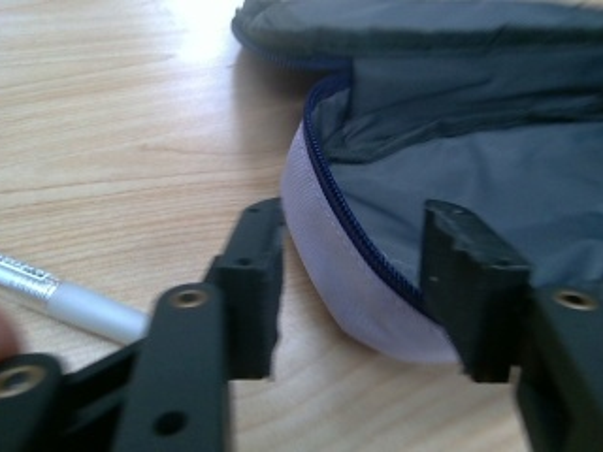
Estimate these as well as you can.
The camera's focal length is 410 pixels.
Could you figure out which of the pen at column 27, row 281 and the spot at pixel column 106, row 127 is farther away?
The spot at pixel column 106, row 127
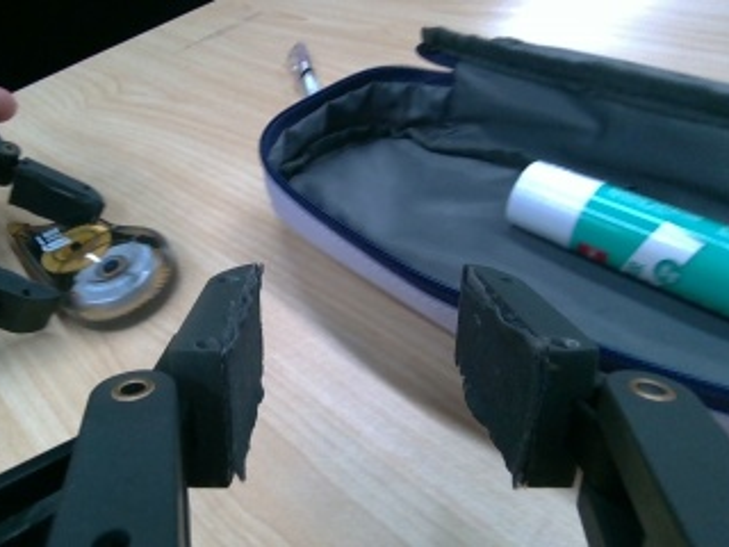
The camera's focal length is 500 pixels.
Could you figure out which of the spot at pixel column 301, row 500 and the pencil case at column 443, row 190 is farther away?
The pencil case at column 443, row 190
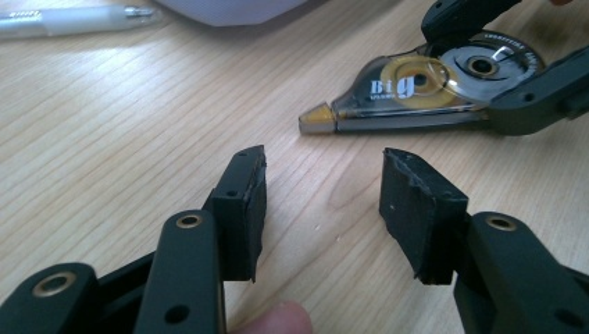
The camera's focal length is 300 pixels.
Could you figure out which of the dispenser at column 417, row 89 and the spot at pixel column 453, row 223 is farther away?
The dispenser at column 417, row 89
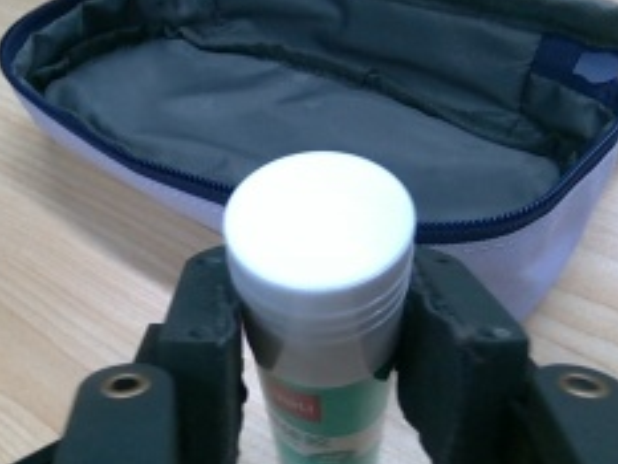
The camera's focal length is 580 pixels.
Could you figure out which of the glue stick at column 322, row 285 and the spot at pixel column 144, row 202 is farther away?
The spot at pixel column 144, row 202
